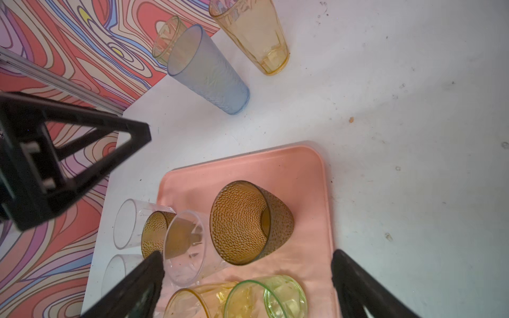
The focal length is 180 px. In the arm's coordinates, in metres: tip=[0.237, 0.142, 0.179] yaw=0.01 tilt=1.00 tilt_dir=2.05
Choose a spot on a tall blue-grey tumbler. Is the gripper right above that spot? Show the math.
Tall blue-grey tumbler: pixel (198, 66)
Where the gripper would land: (319, 244)
Error right in the picture ≈ -0.100 m
Error up in the picture ≈ 0.222 m
Picture right, in the arm's axes = (cos(yaw), sin(yaw)) = (cos(0.01), sin(0.01)) = (1.000, 0.010)
Picture up, in the arm's axes = (-sin(yaw), cos(yaw)) = (-0.010, 1.000)
Move = error right × picture right + error up × picture up = -0.100 × (1.000, 0.010) + 0.222 × (-0.010, 1.000) = (-0.102, 0.221) m
Target = tip + move = (0.237, 0.142) + (-0.102, 0.221) = (0.135, 0.363) m
Length of the move = √((-0.102)² + 0.221²) = 0.243 m
Lined up (within 0.02 m)? 0.243 ≥ 0.02, so no
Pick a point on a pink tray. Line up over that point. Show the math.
Pink tray: pixel (287, 171)
Where the gripper would land: (319, 244)
Error right in the picture ≈ -0.032 m
Error up in the picture ≈ 0.094 m
Picture right, in the arm's axes = (cos(yaw), sin(yaw)) = (cos(0.01), sin(0.01)) = (1.000, 0.010)
Picture up, in the arm's axes = (-sin(yaw), cos(yaw)) = (-0.010, 1.000)
Move = error right × picture right + error up × picture up = -0.032 × (1.000, 0.010) + 0.094 × (-0.010, 1.000) = (-0.033, 0.094) m
Target = tip + move = (0.237, 0.142) + (-0.033, 0.094) = (0.204, 0.236) m
Length of the move = √((-0.033)² + 0.094²) = 0.100 m
Lined up already (within 0.02 m)? 0.100 ≥ 0.02, so no
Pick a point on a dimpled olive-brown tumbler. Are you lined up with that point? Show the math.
Dimpled olive-brown tumbler: pixel (251, 219)
Where the gripper would land: (319, 244)
Error right in the picture ≈ -0.082 m
Error up in the picture ≈ 0.031 m
Picture right, in the arm's axes = (cos(yaw), sin(yaw)) = (cos(0.01), sin(0.01)) = (1.000, 0.010)
Picture up, in the arm's axes = (-sin(yaw), cos(yaw)) = (-0.010, 1.000)
Move = error right × picture right + error up × picture up = -0.082 × (1.000, 0.010) + 0.031 × (-0.010, 1.000) = (-0.082, 0.030) m
Target = tip + move = (0.237, 0.142) + (-0.082, 0.030) = (0.155, 0.172) m
Length of the move = √((-0.082)² + 0.030²) = 0.087 m
Lined up (within 0.02 m)? 0.087 ≥ 0.02, so no
